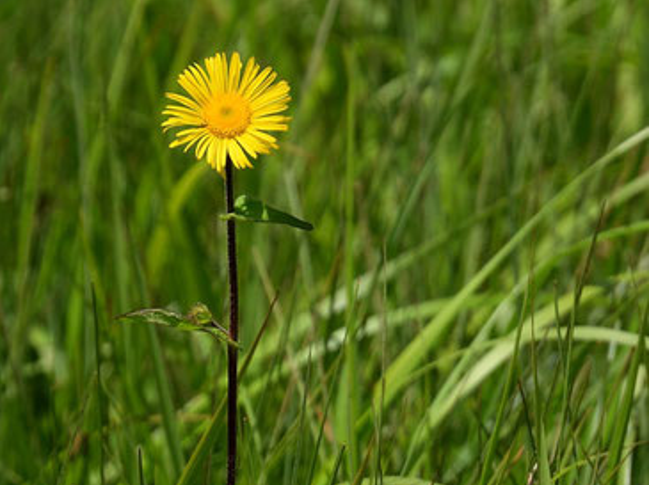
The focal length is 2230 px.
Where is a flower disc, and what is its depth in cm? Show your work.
Pixel: (228, 111)
Edges: (162, 119), (288, 100)
Size in the image = √((288 − 162)² + (119 − 100)²) = 127 px
Actual size ≈ 4.1 cm
Depth = focal length × actual size ÷ size in the image = 2230 × 4.1 ÷ 127 = 72.0 cm
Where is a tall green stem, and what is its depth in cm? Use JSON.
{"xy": [230, 468], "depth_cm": 71.9}
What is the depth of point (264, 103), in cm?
71.4
